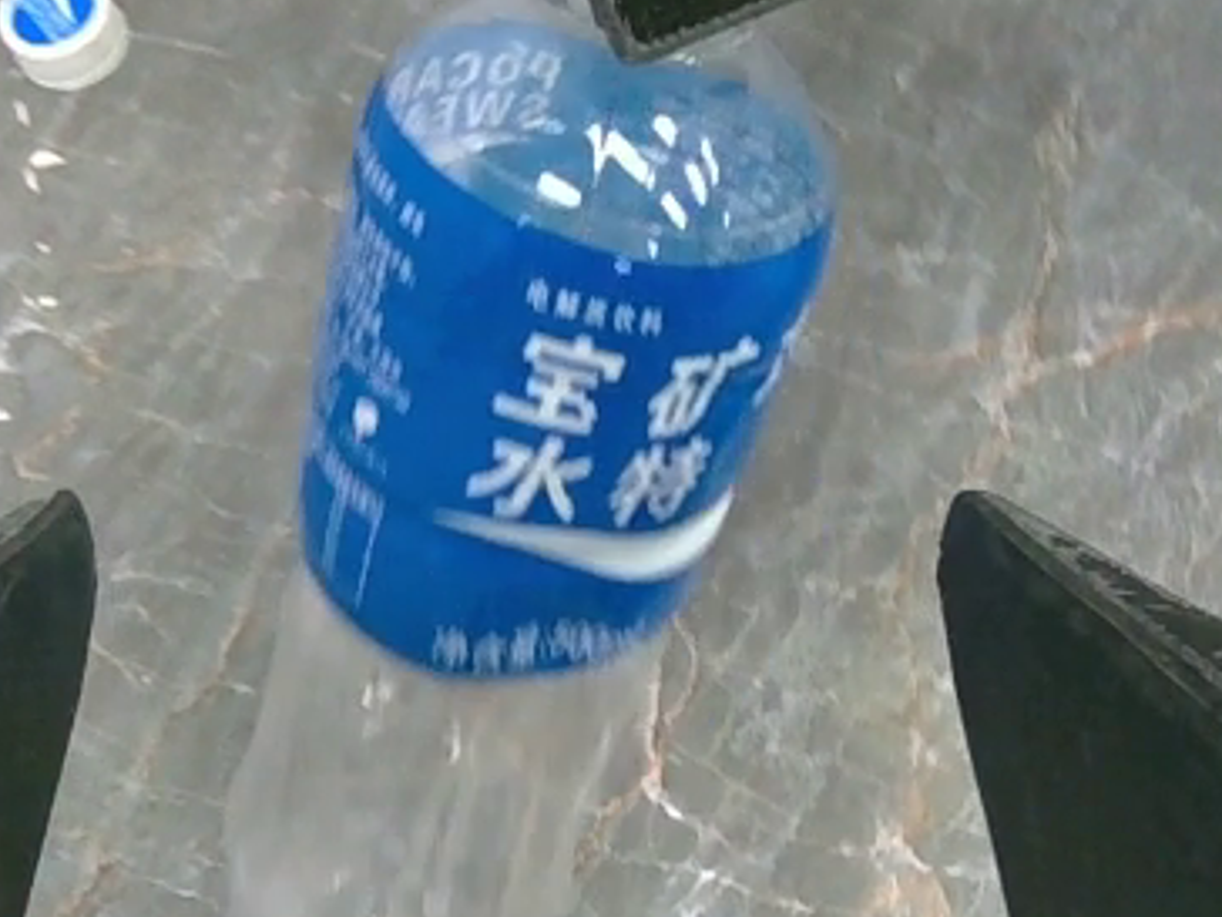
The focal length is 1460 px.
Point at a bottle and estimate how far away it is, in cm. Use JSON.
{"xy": [589, 206], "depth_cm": 15.8}
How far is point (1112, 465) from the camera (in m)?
0.322
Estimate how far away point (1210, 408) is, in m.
0.325
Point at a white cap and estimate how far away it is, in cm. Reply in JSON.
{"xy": [65, 28], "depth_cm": 38.0}
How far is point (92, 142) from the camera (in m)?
0.382
